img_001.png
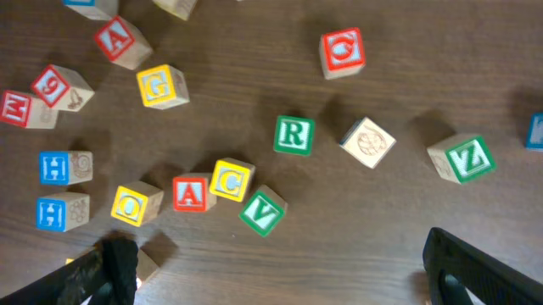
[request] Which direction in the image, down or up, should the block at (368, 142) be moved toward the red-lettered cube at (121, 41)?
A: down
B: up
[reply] B
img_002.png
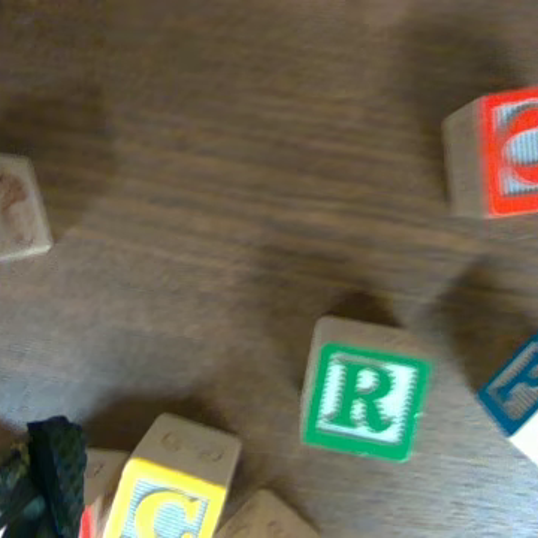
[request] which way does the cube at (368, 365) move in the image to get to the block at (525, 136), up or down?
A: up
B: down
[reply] A
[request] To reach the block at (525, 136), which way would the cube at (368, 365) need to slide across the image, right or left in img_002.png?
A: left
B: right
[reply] B
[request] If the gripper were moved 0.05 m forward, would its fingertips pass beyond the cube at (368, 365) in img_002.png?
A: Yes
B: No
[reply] A
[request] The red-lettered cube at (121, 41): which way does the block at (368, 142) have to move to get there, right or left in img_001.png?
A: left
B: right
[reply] A
